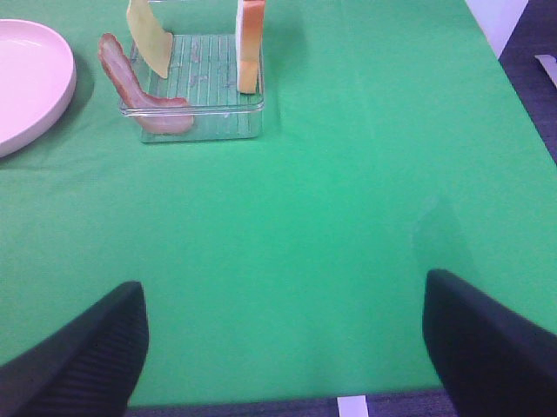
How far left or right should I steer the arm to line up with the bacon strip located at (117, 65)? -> left: 13.8 centimetres
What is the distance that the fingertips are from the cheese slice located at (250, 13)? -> 32.8 centimetres
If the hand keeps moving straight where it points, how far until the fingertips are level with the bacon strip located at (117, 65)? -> 30.7 centimetres
